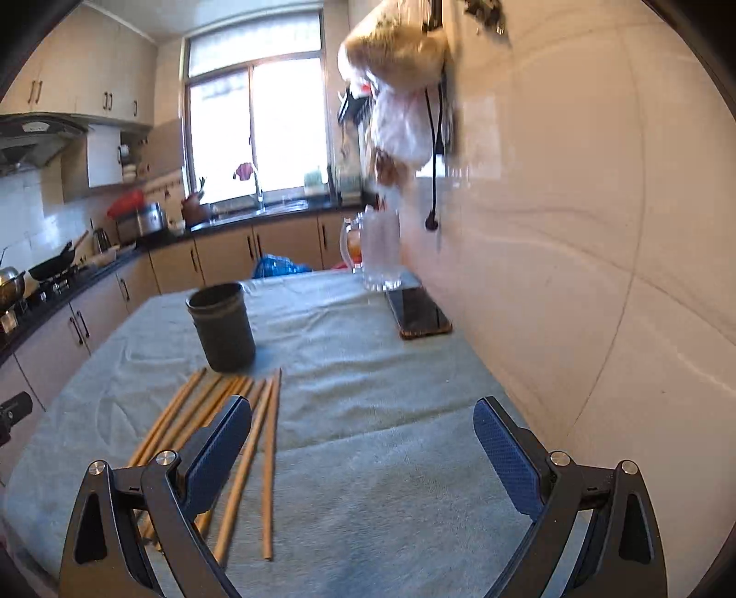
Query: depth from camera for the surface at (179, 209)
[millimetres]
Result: 1696 millimetres or so.
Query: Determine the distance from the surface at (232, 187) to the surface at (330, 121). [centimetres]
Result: 87.8 centimetres or so.
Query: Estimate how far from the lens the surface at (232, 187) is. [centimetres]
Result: I'd say 181.9 centimetres.
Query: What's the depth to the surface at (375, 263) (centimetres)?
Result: I'd estimate 54.7 centimetres.
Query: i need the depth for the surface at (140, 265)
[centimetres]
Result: The surface at (140, 265) sits about 124.5 centimetres away.
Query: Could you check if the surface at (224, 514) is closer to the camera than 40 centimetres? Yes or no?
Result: yes
